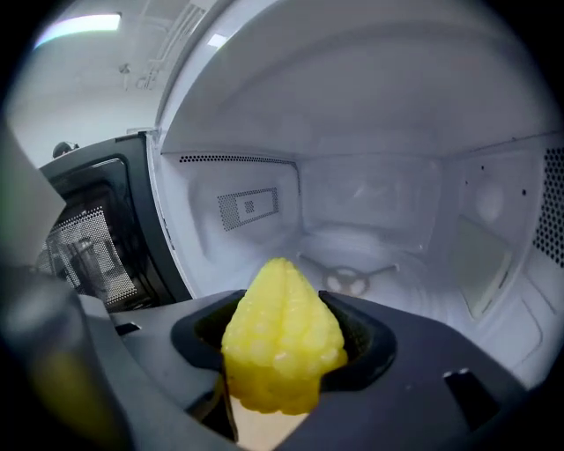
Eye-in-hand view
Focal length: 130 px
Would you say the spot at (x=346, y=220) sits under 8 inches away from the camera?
no
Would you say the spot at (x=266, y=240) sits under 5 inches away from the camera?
no
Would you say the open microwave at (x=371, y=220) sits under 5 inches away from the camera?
no
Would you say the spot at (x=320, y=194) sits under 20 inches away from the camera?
yes
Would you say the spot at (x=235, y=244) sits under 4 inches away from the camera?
no
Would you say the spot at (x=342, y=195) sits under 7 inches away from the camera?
no
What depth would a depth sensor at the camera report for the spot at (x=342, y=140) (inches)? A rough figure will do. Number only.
7
